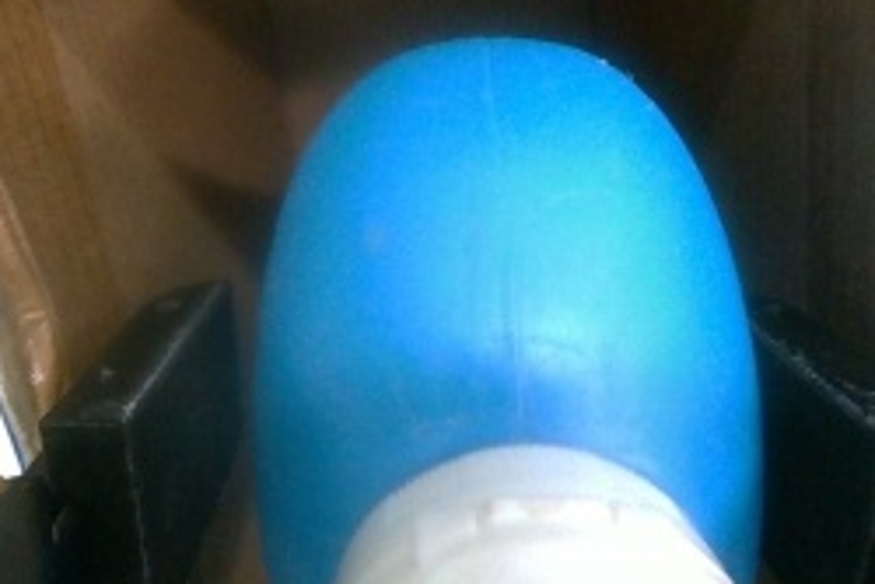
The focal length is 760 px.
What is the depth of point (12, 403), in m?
0.074
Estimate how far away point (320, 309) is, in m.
0.070
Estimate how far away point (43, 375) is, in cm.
7.8
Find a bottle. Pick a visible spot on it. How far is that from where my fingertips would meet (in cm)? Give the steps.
Where the fingertips would meet: at (456, 325), depth: about 11.2 cm
Bottle: at (509, 396), depth: about 6.3 cm
Ahead = object depth - fingertip depth = 6.3 - 11.2 = -4.9 cm
Right of the fingertips: about 0.0 cm
Down from the fingertips: about 0.5 cm
Total distance = sqrt(ahead^2 + right^2 + down^2) = sqrt((-4.9)^2 + 0.0^2 + 0.5^2) = 4.9 cm
